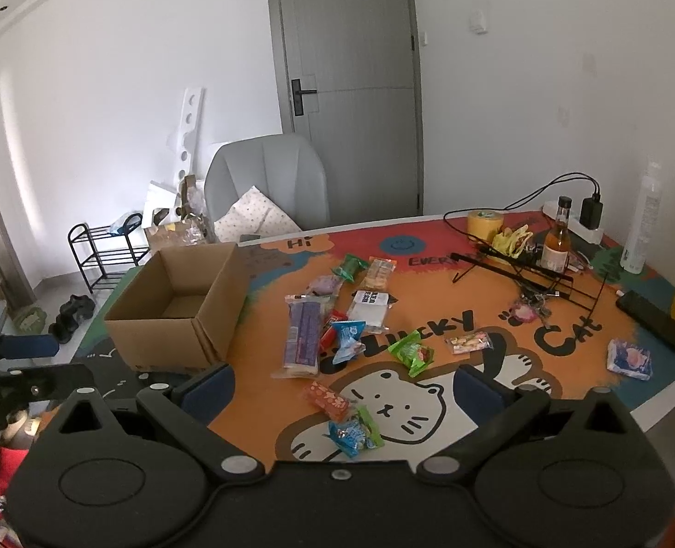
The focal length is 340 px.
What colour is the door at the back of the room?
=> The door is grey.
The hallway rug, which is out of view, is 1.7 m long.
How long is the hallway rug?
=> The hallway rug is 1.7 m long.
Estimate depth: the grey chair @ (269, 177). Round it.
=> 131 cm.
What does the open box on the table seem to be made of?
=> It seems to be made of cardboard.
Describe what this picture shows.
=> A colourful table with a cartoon cat design holds small wrapped packets, an open box, a bottle and some cables, with a chair and a closed door behind it and black robot parts in the foreground.
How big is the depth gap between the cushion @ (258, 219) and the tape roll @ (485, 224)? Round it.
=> 61 cm.
